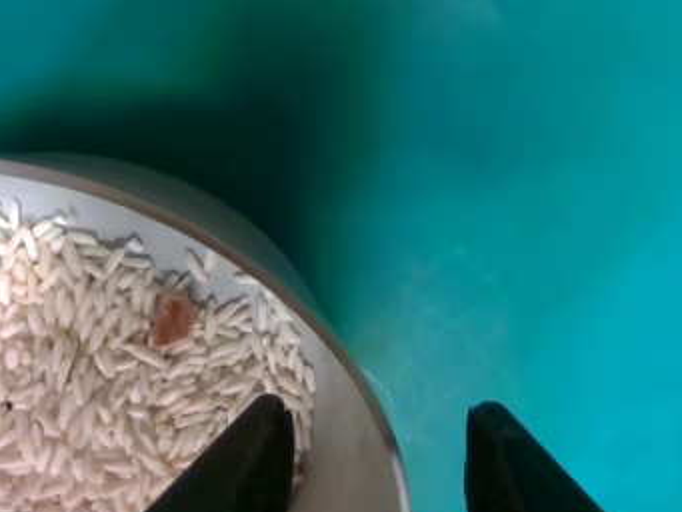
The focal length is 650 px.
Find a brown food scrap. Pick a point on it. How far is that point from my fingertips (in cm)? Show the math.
Where the fingertips would meet: at (375, 430), depth ≈ 9.5 cm
Brown food scrap: at (177, 309), depth ≈ 12.3 cm
Forward = object depth − fingertip depth = 12.3 − 9.5 = 2.8 cm
Right of the fingertips ≈ -3.8 cm
Down from the fingertips ≈ -1.3 cm
Distance = √(forward² + right² + down²) = √(2.8² + (-3.8)² + (-1.3)²) = 4.9 cm
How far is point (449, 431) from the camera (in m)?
0.151
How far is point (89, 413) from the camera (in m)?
0.122
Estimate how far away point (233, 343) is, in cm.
12.5
